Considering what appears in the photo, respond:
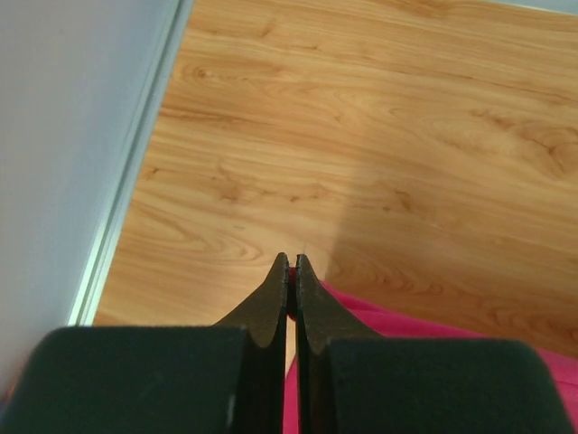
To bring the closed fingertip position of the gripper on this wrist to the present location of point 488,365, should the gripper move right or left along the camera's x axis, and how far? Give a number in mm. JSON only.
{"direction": "right", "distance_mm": 19}

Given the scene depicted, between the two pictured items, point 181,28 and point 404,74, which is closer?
point 404,74

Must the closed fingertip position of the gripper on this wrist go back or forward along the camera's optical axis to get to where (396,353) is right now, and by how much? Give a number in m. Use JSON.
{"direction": "back", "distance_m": 0.117}

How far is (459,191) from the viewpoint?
36.0 cm

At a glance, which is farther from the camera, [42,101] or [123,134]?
[123,134]

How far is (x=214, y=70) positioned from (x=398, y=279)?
30.6 cm

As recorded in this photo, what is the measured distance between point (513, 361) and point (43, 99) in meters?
0.398

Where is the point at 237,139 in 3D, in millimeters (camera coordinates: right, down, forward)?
(-64, -88, 387)

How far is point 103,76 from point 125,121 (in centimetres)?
5.8

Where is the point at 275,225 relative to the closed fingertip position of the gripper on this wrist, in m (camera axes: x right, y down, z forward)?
(-0.020, -0.014, 0.222)

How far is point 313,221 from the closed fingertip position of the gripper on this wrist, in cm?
22.1

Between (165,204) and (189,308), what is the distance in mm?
115

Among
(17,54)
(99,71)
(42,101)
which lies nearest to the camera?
(17,54)

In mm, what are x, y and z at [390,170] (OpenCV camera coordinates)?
(100, -51, 369)

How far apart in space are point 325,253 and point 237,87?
210 mm

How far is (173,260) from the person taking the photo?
375 millimetres

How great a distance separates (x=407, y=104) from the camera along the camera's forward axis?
376 millimetres

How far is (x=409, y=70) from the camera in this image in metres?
0.381

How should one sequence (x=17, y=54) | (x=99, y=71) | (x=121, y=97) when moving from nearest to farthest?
1. (x=17, y=54)
2. (x=99, y=71)
3. (x=121, y=97)

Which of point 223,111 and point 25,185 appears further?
point 223,111

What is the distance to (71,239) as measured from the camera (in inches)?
15.37

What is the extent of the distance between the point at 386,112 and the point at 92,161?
13.00 inches

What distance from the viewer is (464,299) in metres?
0.345

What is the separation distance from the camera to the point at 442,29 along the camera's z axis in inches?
15.12

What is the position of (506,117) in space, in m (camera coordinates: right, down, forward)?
(0.221, -0.107, 0.365)

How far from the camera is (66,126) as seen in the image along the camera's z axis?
0.348 m

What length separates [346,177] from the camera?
37.2 centimetres
